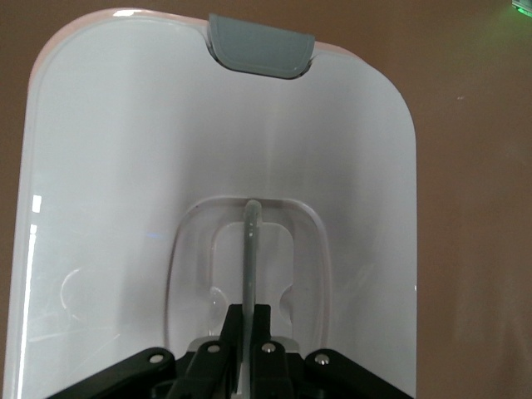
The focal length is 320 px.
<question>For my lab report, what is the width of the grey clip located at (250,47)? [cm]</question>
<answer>Best guess: 2.5 centimetres.</answer>
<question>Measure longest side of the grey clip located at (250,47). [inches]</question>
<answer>It comes to about 2.3 inches.</answer>
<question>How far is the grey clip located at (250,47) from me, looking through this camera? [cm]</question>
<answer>I'd say 18.2 centimetres.</answer>
